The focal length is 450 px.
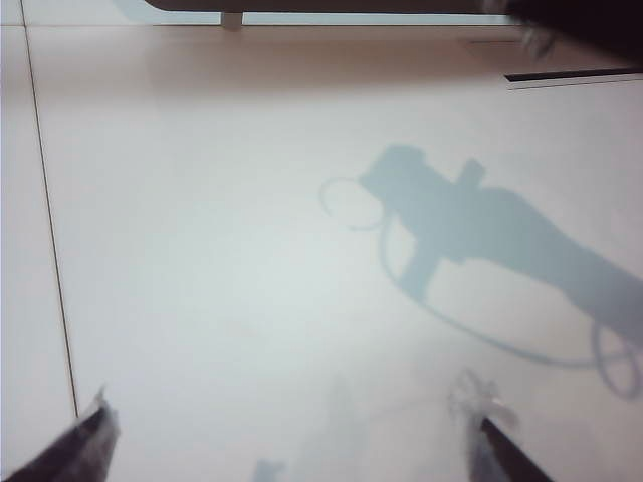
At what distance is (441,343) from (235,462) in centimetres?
15.3

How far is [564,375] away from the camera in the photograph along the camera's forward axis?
0.321m

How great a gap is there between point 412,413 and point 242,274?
0.142m

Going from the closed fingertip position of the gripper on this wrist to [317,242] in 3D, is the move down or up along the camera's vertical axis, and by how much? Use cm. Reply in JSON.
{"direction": "up", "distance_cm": 3.8}

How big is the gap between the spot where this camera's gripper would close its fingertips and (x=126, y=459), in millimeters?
181

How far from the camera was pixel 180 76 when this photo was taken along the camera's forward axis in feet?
1.430

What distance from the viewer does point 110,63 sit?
0.425 meters

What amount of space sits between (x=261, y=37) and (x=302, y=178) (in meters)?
0.221

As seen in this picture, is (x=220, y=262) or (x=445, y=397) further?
(x=220, y=262)

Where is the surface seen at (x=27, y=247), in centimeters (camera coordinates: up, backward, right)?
(-0.3, -29.2, -19.3)

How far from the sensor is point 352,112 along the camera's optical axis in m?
0.461

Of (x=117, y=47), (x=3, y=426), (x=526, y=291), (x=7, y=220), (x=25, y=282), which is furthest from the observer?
(x=117, y=47)

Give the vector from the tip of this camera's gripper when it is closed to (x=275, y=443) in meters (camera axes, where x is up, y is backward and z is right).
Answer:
(-0.073, -0.157, -0.021)

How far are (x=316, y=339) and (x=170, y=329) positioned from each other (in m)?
0.091

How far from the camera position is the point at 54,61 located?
0.410m

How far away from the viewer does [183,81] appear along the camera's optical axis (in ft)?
1.418

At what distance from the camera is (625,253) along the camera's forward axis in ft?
1.369

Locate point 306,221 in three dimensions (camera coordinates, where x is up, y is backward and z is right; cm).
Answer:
(1.6, -35.7, -1.8)

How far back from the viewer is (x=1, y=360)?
247 millimetres

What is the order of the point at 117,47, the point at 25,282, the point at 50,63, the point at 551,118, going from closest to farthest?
the point at 25,282
the point at 50,63
the point at 117,47
the point at 551,118

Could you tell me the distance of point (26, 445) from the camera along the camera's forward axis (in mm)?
226

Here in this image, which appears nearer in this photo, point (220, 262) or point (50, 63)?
point (220, 262)

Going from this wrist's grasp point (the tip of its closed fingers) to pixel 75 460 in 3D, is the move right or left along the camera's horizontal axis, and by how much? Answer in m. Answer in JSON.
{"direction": "left", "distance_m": 0.037}

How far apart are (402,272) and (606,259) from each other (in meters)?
0.199

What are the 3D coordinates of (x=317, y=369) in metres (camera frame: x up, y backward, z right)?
(-0.079, -0.284, -0.008)

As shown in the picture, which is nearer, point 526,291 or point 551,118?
point 526,291

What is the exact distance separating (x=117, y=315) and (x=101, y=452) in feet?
0.666
